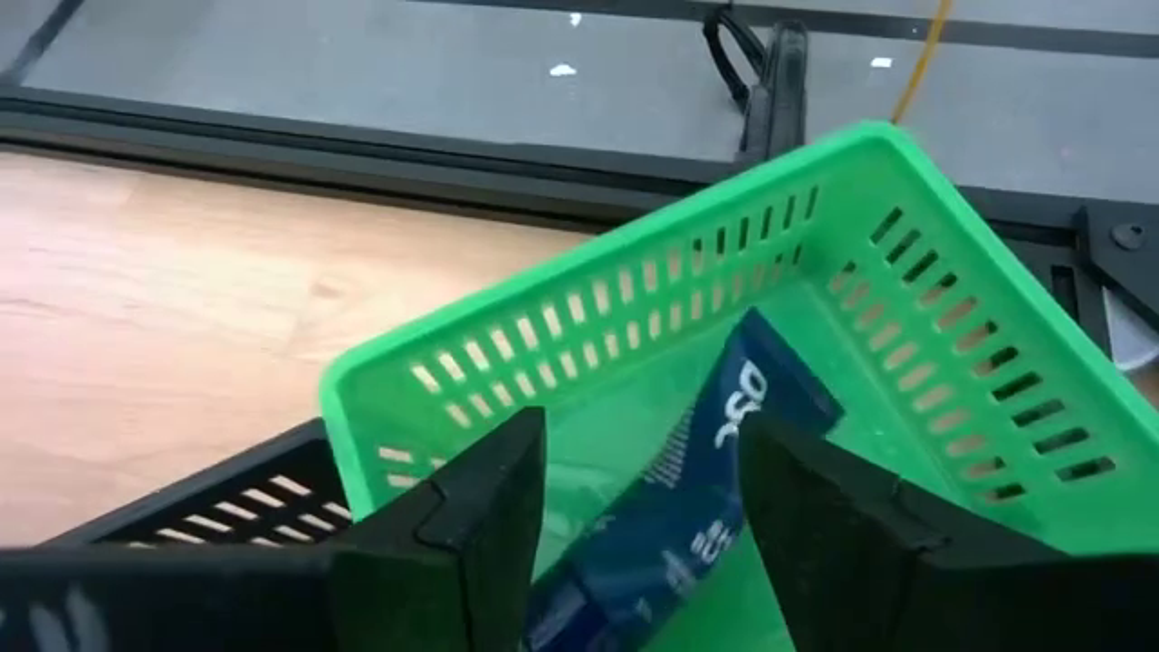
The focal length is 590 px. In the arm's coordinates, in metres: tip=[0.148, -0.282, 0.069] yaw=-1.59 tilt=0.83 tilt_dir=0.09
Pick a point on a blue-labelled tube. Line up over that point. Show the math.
Blue-labelled tube: pixel (698, 462)
Where the gripper would land: (644, 481)
Gap right in the picture ≈ 0.014 m
Gap up in the picture ≈ 0.004 m
Picture right, in the arm's axes = (cos(yaw), sin(yaw)) = (cos(-1.59), sin(-1.59)) = (-0.019, -1.000)
Picture up, in the arm's axes = (-sin(yaw), cos(yaw)) = (1.000, -0.019)
Move = gap right × picture right + gap up × picture up = 0.014 × (-0.019, -1.000) + 0.004 × (1.000, -0.019) = (0.004, -0.014) m
New position = tip + move = (0.148, -0.282) + (0.004, -0.014) = (0.152, -0.296) m
Distance to move = √(0.004² + (-0.014)²) = 0.015 m
Lined up before moving (within 0.02 m)? 0.015 < 0.02, so yes
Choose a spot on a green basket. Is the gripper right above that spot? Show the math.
Green basket: pixel (944, 292)
Where the gripper would land: (644, 481)
Gap right in the picture ≈ 0.079 m
Gap up in the picture ≈ 0.044 m
Picture right, in the arm's axes = (cos(yaw), sin(yaw)) = (cos(-1.59), sin(-1.59)) = (-0.019, -1.000)
Picture up, in the arm's axes = (-sin(yaw), cos(yaw)) = (1.000, -0.019)
Move = gap right × picture right + gap up × picture up = 0.079 × (-0.019, -1.000) + 0.044 × (1.000, -0.019) = (0.042, -0.080) m
New position = tip + move = (0.148, -0.282) + (0.042, -0.080) = (0.190, -0.362) m
Distance to move = √(0.042² + (-0.080)²) = 0.090 m
Lined up (within 0.02 m)? 0.090 ≥ 0.02, so no
